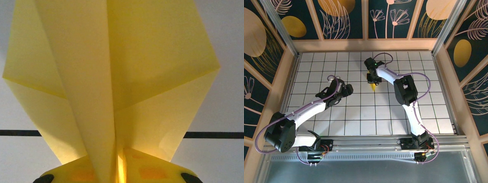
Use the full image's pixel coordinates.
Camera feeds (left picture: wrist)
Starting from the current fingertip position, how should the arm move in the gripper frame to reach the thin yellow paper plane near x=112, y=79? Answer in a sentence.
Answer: The gripper-frame move from the fingertips to the thin yellow paper plane near x=112, y=79 is 0.2 centimetres to the left, 4.3 centimetres up and 1.1 centimetres forward.
